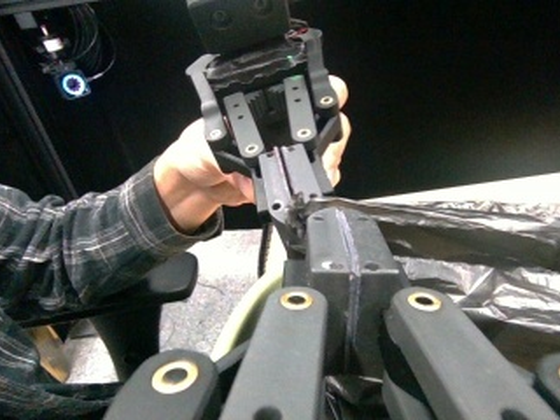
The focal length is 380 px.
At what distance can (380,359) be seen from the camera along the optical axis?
0.08 m

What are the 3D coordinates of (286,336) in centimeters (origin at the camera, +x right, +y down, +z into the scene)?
(0.1, 2.1, 6.2)

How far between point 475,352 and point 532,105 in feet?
4.36

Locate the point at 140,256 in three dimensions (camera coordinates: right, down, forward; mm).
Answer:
(-136, 46, 380)

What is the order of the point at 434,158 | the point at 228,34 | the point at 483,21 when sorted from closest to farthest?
the point at 228,34, the point at 483,21, the point at 434,158

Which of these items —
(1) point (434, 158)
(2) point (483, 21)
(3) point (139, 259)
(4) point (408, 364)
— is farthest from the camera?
(1) point (434, 158)

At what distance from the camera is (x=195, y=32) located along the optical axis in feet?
3.50

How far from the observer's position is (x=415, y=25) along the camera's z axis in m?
1.00

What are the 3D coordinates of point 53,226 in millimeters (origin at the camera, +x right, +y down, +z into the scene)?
(-230, 17, 398)

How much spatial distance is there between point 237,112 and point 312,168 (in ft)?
0.16

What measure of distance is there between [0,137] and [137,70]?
1.355 ft

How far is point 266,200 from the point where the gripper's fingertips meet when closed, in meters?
0.04

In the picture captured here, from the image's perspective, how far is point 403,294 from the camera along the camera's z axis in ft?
0.24

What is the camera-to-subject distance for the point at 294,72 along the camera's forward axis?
0.608ft

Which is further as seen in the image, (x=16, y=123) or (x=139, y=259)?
(x=16, y=123)

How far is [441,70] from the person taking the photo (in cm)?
106.7

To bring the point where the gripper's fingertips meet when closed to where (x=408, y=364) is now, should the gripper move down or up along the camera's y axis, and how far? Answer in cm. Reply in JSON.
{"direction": "down", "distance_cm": 2.2}

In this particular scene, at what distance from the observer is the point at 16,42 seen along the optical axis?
1010mm

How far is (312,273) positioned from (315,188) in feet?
0.22

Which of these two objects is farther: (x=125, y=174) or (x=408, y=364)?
(x=125, y=174)

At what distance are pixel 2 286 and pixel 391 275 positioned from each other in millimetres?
431

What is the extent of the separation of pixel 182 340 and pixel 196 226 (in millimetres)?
1057

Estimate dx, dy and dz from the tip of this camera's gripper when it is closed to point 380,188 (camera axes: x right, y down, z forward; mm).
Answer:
(330, -81, 1171)

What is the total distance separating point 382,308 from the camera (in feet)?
0.26

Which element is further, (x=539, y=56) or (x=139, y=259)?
(x=539, y=56)

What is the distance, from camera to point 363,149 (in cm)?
120.9

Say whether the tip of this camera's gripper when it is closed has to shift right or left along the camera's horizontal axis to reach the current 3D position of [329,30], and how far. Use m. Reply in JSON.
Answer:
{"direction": "right", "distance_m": 0.122}
